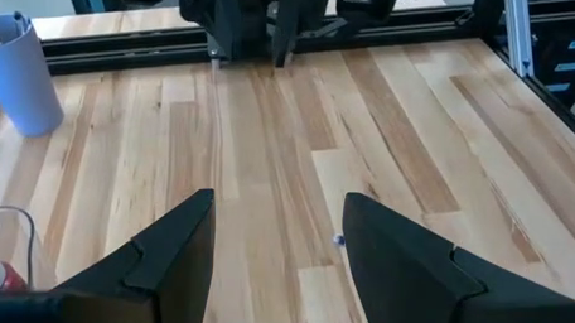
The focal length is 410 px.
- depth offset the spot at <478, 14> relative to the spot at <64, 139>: 158 millimeters
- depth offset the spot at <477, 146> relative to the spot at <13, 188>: 74 millimeters
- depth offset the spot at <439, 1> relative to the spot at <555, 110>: 184 millimeters
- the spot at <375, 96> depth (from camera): 553 millimeters
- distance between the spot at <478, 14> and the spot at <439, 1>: 112 millimeters
